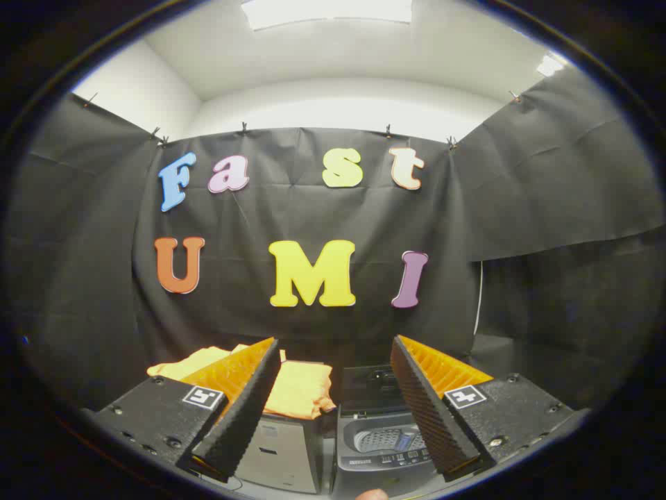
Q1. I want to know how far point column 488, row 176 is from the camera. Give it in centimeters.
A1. Somewhere near 69.5cm.

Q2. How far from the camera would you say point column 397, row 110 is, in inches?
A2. 42.5in or so.

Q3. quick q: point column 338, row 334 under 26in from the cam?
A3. no

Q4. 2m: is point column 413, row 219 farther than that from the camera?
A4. no

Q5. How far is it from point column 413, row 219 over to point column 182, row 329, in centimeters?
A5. Roughly 127.1cm in a straight line.

